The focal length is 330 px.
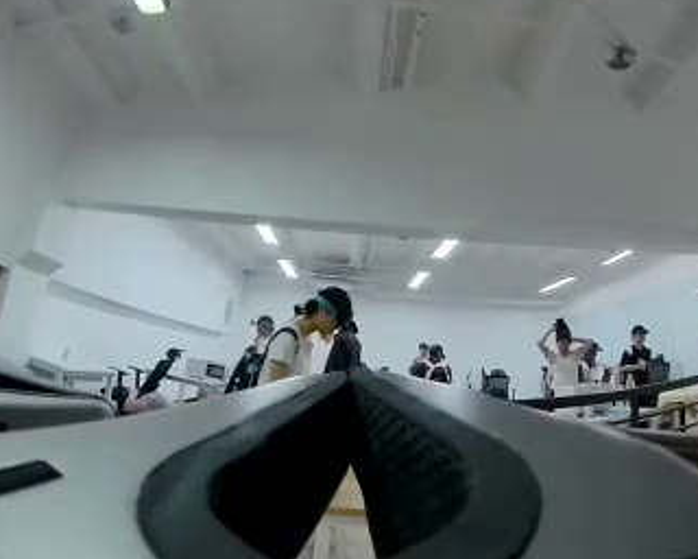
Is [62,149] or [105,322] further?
[105,322]

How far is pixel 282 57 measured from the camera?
2.349 meters

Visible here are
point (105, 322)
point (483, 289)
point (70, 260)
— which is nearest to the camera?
point (70, 260)

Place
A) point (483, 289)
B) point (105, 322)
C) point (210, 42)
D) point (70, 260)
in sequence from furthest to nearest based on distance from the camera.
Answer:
point (483, 289) > point (105, 322) > point (70, 260) > point (210, 42)

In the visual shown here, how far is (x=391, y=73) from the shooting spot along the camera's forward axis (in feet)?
7.707

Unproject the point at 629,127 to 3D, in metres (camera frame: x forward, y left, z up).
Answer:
(2.530, -2.951, 1.439)

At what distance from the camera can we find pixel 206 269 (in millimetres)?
5452

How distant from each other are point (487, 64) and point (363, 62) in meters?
1.162

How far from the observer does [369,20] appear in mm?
1896

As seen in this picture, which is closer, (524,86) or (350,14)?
(350,14)

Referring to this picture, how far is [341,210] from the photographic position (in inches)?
92.49

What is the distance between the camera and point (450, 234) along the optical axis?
2458 mm

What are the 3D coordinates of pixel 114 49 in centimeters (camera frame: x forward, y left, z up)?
(206.6, 211.9, 192.7)

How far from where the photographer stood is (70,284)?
9.421 ft

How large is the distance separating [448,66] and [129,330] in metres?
4.944

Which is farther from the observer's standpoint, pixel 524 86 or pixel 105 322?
pixel 105 322

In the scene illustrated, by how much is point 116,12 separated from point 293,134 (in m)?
1.593

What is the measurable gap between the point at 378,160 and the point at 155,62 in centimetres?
221.1

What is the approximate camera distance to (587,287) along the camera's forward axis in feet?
17.386

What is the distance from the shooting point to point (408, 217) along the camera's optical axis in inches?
92.79

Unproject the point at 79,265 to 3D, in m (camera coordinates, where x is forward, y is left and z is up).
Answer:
(2.954, 2.867, 0.033)

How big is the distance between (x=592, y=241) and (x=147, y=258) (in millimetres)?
5067

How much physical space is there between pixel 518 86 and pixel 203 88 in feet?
9.656
